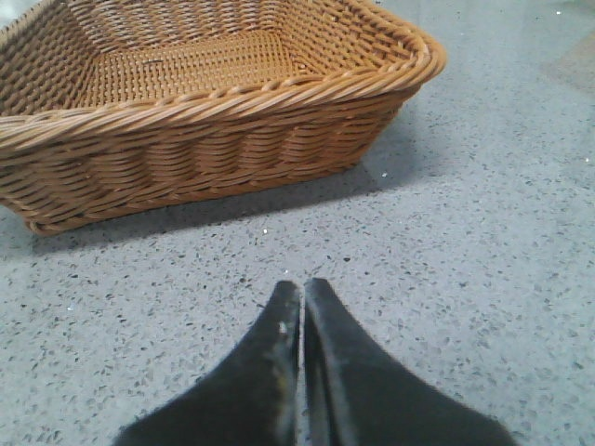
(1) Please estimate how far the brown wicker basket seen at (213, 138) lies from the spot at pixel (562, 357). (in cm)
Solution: 15.4 cm.
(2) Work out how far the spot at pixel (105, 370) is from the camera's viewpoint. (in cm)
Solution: 16.0 cm.
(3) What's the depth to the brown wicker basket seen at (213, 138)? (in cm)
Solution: 19.9 cm.
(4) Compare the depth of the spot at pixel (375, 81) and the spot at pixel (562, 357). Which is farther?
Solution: The spot at pixel (375, 81).
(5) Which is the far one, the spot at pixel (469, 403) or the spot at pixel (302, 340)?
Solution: The spot at pixel (469, 403).
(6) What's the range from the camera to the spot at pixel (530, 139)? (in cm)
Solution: 26.9 cm.
